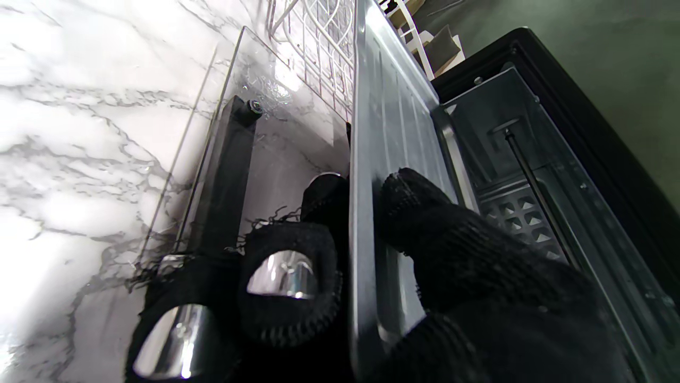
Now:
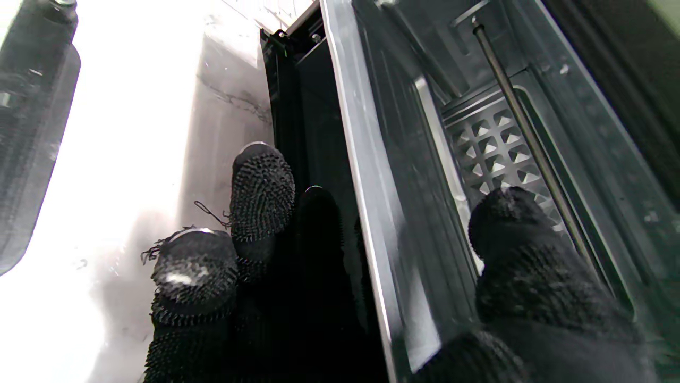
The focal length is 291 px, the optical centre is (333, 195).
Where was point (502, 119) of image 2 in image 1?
[525, 204]
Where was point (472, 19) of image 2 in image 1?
[505, 130]
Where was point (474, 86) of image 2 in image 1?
[500, 174]
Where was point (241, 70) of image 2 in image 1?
[325, 148]
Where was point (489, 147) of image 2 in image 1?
[514, 225]
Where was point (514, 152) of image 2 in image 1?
[536, 233]
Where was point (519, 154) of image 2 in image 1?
[541, 235]
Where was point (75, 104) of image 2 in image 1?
hidden
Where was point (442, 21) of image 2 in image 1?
[482, 130]
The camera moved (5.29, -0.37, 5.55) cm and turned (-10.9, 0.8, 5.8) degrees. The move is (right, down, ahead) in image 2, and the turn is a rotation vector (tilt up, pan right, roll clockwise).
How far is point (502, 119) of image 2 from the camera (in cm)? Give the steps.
Match in image 1: (525, 204)
Lens distortion: small
Corrected for the turn = (525, 204) rotated by (10.9, -0.8, -5.8) degrees = (520, 129)
Shift in x = 520 − 502 = 18 px
Pixels from centre = 520 − 333 = 187 px
Depth = (focal length × move right − pixels from centre × move ahead) / shift = (291 × 5.29 − 187 × 5.55) / 18 = (1539.39 − 1037.85) / 18 = 501.54 / 18 = 27.9 cm
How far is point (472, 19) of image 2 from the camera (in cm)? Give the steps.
Match in image 1: (505, 130)
Lens distortion: small
Corrected for the turn = (505, 130) rotated by (10.9, -0.8, -5.8) degrees = (501, 51)
Shift in y = 51 − 19 = 32 px
Pixels from centre = 51 − 195 = -144 px
Depth = (focal length × move down − pixels from centre × move ahead) / shift = (291 × (-0.37) − (-144) × 5.55) / 32 = (-107.67 − (-799.2)) / 32 = 691.53 / 32 = 21.6 cm
